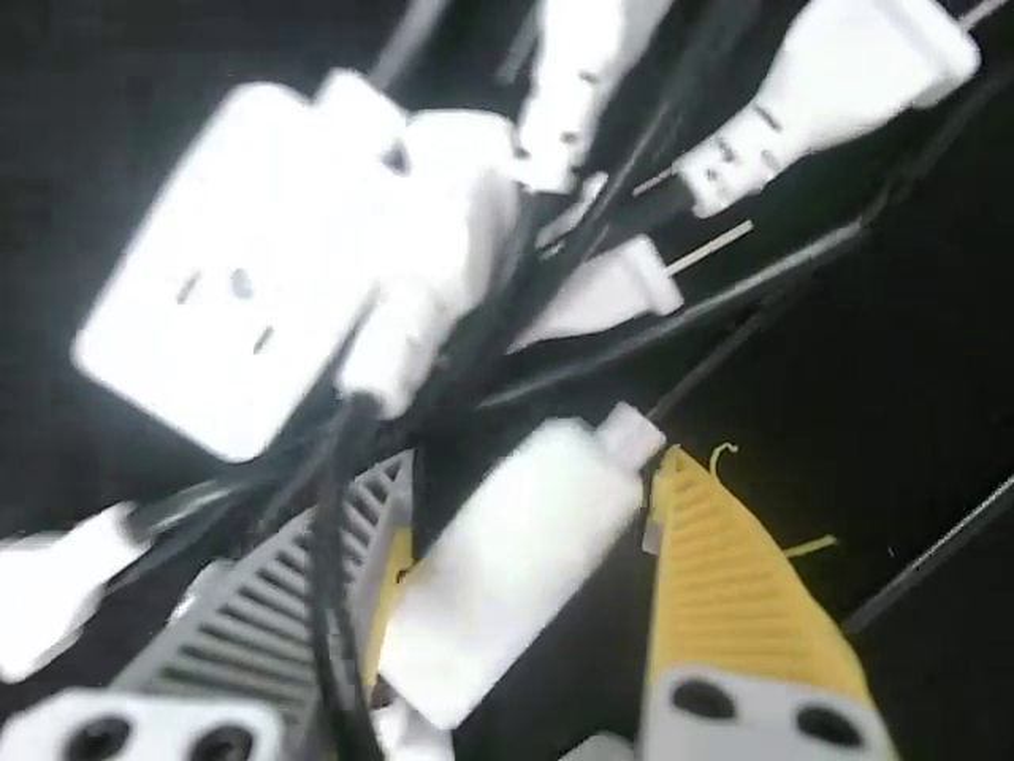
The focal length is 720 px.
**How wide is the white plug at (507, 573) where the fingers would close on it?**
That'd be about 2.1cm.

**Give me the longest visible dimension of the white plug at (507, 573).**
5.6cm end to end.

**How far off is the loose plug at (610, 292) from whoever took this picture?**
It's roughly 10.2cm from the lens.

